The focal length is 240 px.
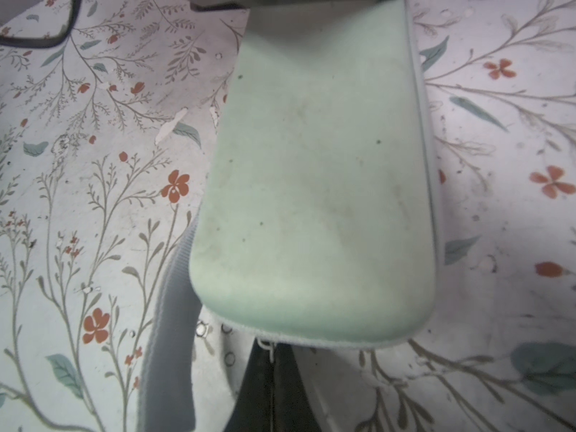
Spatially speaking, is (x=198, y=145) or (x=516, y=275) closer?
(x=516, y=275)

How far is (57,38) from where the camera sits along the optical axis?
22.9cm

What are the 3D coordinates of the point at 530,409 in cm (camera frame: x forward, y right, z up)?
(8.5, 7.8, -5.8)

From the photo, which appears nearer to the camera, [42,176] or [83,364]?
[83,364]

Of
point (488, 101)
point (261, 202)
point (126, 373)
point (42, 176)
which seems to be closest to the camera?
point (261, 202)

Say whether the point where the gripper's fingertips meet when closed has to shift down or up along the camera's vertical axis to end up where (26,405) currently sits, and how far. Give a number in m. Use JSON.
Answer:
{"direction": "down", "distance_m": 0.035}

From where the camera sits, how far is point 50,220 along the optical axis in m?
0.145

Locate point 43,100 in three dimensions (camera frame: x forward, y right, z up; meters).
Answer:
(0.194, -0.215, 0.094)

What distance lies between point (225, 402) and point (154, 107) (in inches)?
6.88

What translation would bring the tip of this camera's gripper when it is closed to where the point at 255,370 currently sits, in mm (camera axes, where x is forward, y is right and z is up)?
(-22, -4, 5)

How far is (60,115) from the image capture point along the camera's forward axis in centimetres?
18.2

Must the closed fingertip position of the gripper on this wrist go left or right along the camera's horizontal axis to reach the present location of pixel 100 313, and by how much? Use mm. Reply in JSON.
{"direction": "left", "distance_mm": 90}

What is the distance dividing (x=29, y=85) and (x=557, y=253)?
0.383 m

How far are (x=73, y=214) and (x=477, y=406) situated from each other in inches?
8.51

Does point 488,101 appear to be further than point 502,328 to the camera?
Yes

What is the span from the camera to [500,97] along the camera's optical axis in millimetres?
127

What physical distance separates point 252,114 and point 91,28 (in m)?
0.257

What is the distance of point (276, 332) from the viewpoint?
7.3 cm

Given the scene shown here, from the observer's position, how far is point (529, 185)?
11.0 cm

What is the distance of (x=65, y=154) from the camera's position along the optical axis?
164 millimetres

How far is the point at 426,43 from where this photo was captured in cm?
14.7

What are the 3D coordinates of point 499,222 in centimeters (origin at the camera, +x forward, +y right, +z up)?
(10.6, 8.7, -0.2)

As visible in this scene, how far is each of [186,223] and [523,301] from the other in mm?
148

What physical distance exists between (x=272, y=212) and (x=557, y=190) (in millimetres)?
120

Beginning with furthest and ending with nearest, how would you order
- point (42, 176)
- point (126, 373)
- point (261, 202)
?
point (42, 176) > point (126, 373) > point (261, 202)

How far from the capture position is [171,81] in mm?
174

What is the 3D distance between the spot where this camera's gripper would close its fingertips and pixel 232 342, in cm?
2.0
